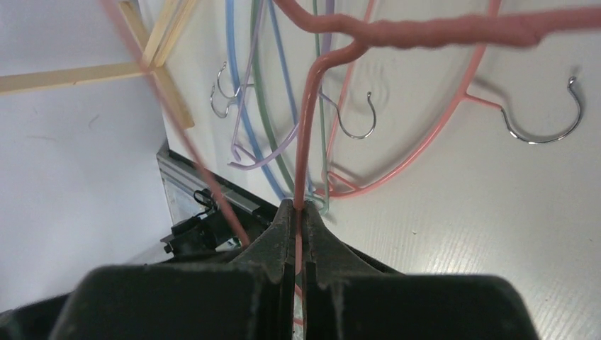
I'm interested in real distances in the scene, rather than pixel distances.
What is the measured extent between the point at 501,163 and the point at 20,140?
773mm

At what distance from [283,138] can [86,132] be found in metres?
0.48

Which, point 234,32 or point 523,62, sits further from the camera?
point 234,32

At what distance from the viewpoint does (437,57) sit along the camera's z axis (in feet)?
0.89

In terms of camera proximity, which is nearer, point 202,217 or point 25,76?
point 25,76

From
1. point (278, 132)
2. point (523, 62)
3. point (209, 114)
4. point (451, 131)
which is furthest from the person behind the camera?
point (209, 114)

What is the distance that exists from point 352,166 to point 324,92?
0.10 m

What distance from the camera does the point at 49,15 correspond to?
1.779 ft

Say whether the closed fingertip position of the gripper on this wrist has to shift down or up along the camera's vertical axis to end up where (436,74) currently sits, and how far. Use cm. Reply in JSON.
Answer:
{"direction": "up", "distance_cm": 10.5}

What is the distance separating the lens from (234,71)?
0.46m

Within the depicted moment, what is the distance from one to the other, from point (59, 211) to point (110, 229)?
4.93 inches

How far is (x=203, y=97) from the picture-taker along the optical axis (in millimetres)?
542

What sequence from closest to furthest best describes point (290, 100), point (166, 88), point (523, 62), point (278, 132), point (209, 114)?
point (523, 62) → point (290, 100) → point (278, 132) → point (209, 114) → point (166, 88)

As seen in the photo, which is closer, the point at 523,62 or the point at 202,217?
the point at 523,62

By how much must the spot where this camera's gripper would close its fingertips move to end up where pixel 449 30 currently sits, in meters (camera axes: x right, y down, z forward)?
(0.124, -0.134, 0.104)

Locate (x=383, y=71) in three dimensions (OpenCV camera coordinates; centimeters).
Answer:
(8.1, -10.1, 30.9)

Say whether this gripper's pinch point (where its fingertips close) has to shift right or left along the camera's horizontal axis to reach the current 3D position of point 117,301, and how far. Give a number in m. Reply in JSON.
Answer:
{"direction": "left", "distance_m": 0.017}

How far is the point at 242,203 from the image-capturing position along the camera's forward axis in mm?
578

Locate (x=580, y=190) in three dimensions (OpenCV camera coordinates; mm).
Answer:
(220, 16, 240)

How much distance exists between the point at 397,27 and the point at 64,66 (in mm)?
629

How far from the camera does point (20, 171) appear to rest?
586mm

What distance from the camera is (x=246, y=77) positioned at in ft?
1.47

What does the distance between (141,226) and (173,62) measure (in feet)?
1.57

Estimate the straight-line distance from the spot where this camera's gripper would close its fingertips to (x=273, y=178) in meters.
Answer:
0.35

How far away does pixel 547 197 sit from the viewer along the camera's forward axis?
0.840 feet

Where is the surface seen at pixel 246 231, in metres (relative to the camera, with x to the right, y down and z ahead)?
(-0.108, 0.119, 0.590)

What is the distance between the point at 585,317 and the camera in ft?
0.89
